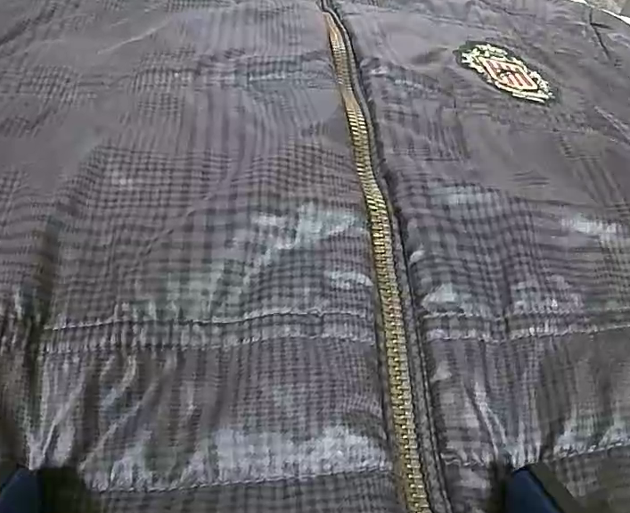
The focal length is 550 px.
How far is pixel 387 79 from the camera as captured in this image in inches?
8.39

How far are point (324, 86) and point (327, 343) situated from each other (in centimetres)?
11.6

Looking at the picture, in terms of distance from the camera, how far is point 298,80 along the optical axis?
0.200m

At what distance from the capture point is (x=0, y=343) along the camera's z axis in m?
0.103

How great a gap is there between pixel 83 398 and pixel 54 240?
4.4 cm

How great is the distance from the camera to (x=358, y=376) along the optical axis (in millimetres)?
114

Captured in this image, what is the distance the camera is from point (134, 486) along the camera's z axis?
0.095 meters

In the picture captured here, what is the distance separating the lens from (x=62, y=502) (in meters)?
0.091

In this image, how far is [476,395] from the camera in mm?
116

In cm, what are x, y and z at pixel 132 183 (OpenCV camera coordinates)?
(-5.0, -2.1, 14.4)

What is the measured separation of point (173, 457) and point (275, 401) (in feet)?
0.076

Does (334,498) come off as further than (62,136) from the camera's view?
No

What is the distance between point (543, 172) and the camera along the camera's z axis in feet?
0.613

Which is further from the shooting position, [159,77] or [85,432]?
[159,77]

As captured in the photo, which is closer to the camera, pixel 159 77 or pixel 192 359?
pixel 192 359

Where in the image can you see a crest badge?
[506, 71]

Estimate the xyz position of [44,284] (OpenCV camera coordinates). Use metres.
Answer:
(-0.062, 0.006, 0.115)

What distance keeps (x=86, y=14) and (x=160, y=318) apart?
0.178m

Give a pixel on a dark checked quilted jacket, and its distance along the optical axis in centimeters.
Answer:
(184, 199), 14.3 centimeters

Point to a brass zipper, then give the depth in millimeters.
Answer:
[375, 235], 146 millimeters
